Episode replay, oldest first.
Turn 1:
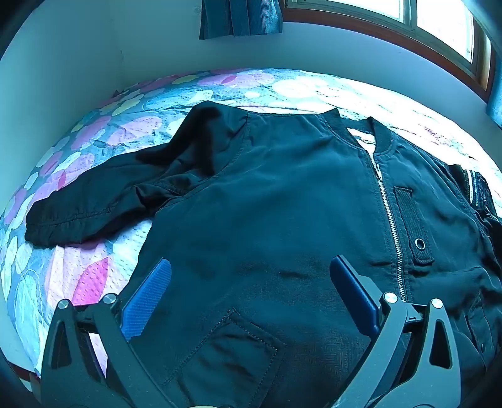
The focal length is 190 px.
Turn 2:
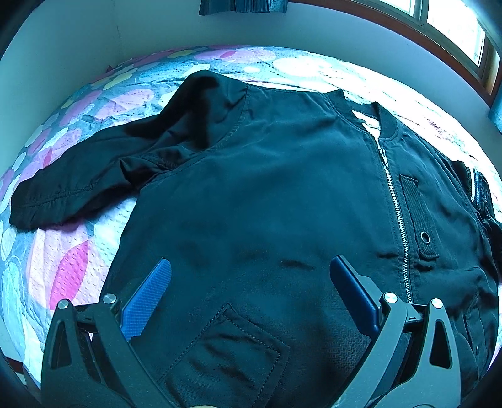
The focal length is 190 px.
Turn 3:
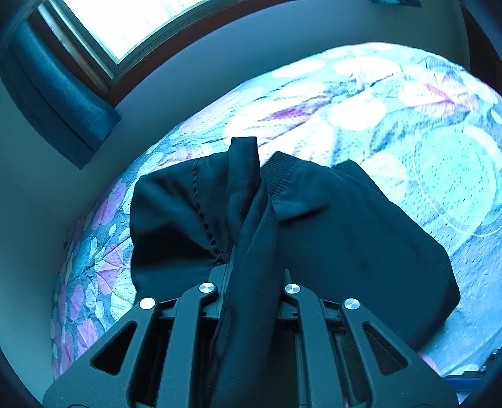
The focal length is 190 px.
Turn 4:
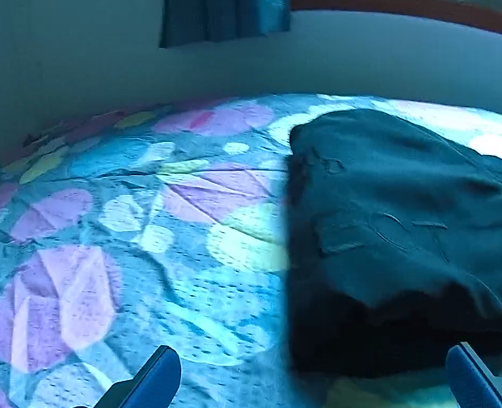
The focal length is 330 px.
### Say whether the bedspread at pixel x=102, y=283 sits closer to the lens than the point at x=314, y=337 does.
no

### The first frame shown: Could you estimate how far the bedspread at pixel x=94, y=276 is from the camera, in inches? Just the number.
5.6

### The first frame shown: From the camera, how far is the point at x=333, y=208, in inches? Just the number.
7.4

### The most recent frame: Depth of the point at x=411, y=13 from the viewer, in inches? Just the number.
24.7

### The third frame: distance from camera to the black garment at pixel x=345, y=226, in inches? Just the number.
5.2

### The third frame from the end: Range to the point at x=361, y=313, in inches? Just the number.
2.6

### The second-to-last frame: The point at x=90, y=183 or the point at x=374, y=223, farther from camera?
point at x=90, y=183

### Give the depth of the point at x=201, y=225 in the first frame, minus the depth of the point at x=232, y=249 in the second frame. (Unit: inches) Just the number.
1.5

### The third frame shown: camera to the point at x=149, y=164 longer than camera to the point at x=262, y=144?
yes

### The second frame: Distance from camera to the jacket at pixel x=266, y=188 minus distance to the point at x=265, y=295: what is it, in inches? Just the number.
1.9

